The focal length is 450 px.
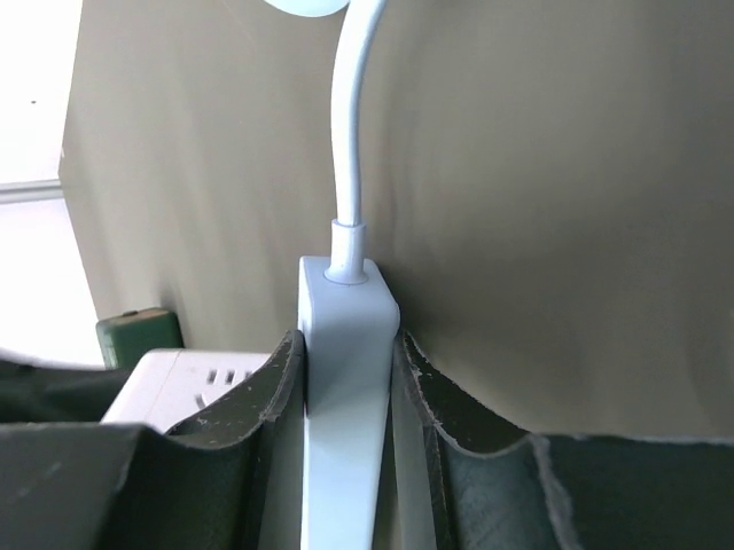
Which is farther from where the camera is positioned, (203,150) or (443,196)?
(203,150)

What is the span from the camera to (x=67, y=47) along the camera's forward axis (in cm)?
48.4

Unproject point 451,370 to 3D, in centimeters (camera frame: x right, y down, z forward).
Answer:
(2.7, 3.0, 14.6)

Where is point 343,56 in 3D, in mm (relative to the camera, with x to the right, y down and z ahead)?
(-6, -55, 111)

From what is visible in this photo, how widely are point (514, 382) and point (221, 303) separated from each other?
0.218 meters

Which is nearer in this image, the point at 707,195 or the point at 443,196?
the point at 707,195

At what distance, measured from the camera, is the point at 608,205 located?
98 mm

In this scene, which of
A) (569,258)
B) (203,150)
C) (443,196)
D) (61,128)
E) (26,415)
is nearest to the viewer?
(569,258)

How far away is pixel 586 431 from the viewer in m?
0.113

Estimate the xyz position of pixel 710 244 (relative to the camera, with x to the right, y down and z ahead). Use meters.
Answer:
(0.066, -0.007, 0.085)

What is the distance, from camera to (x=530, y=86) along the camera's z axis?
105mm

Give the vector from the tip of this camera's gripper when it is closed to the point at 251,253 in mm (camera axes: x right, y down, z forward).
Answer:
(-59, -34, 95)

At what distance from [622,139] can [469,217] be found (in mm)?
44

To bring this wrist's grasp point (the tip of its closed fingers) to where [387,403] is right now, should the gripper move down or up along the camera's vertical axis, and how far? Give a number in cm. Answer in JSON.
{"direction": "down", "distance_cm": 1.9}

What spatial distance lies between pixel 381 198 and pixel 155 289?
345 mm

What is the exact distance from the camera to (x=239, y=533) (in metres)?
0.056

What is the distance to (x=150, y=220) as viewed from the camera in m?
0.386

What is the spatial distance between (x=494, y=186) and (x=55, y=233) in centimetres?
96.2

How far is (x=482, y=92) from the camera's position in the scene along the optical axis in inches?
4.54

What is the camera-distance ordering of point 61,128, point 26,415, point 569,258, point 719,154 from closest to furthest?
point 719,154, point 569,258, point 26,415, point 61,128

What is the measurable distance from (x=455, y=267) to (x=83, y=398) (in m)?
0.175

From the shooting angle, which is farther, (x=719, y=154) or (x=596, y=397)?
(x=596, y=397)

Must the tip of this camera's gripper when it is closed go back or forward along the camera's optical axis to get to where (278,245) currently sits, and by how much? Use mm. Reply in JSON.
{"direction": "forward", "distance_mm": 70}

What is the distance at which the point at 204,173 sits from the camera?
0.271 metres

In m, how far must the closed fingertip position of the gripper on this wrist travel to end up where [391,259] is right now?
0.031

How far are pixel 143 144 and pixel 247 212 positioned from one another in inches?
7.11

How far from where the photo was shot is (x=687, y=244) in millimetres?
88
